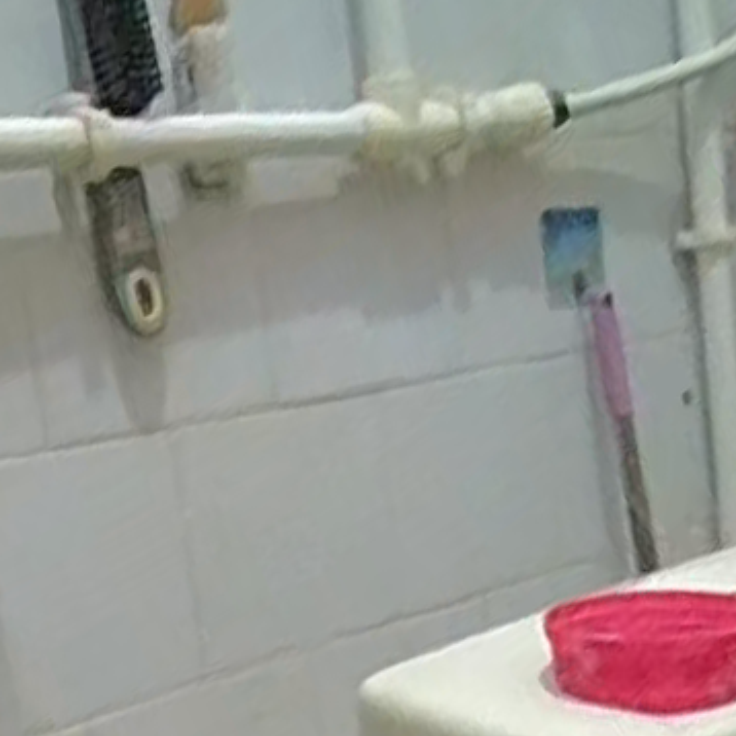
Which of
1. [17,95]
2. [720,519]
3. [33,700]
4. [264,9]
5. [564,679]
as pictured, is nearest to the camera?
[564,679]

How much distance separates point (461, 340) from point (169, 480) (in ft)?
0.815

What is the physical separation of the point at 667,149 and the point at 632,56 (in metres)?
0.074

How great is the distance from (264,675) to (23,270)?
0.283 meters

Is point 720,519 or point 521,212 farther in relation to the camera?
point 720,519

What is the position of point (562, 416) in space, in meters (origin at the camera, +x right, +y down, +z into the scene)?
(0.138, 0.034, 0.973)

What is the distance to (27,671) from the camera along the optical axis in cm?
66.0

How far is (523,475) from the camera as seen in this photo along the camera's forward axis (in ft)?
3.136

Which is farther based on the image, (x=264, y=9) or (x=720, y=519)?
(x=720, y=519)

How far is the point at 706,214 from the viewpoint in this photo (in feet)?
3.491

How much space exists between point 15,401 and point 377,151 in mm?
272

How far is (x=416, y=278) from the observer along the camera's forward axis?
0.902 metres

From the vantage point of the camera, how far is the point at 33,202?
0.725 m

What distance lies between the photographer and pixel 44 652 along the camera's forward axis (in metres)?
0.684

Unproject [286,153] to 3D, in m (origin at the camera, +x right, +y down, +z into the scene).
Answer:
(-0.048, -0.126, 0.815)

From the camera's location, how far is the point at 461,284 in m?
0.933

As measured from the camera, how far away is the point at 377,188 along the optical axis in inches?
33.75

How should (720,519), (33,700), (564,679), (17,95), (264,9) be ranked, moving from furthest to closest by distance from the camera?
(720,519), (264,9), (17,95), (33,700), (564,679)

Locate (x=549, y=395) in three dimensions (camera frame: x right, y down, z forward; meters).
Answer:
(0.128, 0.020, 0.971)

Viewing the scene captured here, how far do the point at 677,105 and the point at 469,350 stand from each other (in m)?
0.273

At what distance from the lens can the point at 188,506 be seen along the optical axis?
796 mm

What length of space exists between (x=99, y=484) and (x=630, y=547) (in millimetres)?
401

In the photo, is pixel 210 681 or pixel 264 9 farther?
pixel 264 9
